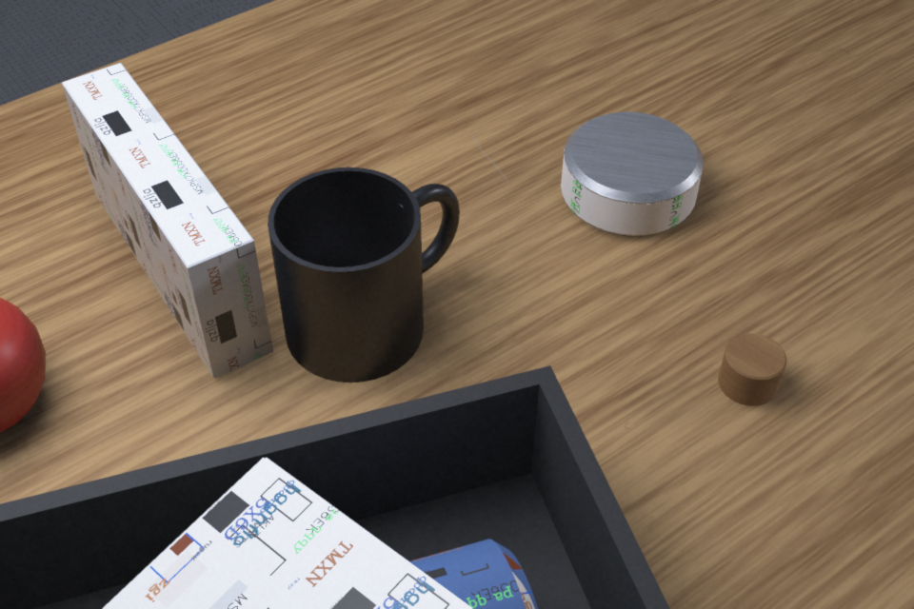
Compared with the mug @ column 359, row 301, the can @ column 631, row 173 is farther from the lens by 11.1 cm.
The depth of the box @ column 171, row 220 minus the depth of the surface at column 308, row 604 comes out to 17.1 cm.
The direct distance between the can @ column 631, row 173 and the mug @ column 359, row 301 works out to 20.4 cm.
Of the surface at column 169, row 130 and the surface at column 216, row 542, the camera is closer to the surface at column 216, row 542.
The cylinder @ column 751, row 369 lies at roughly 60.2 cm from the camera.
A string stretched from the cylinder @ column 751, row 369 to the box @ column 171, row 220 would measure 30.8 cm.
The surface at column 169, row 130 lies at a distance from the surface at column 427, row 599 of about 33.9 cm.
